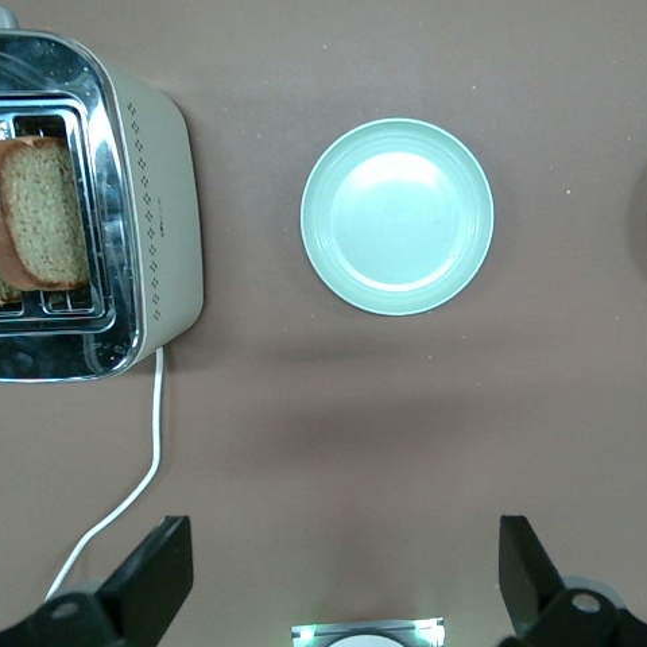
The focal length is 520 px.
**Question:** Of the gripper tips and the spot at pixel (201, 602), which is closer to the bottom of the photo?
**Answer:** the spot at pixel (201, 602)

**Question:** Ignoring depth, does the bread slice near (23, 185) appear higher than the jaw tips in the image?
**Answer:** yep

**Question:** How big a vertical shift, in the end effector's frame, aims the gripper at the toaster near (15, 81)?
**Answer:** 21.3 centimeters up

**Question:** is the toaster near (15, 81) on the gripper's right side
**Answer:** nope

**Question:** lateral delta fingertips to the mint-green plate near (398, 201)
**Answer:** 2.9 centimeters right

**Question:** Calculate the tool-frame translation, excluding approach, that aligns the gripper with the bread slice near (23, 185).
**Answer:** 22.8 centimeters left; 14.2 centimeters up

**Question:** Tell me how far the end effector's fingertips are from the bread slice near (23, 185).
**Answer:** 33.1 centimeters

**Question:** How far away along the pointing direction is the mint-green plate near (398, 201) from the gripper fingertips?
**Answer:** 40.4 centimeters

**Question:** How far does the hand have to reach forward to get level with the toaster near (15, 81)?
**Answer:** 20.6 centimeters

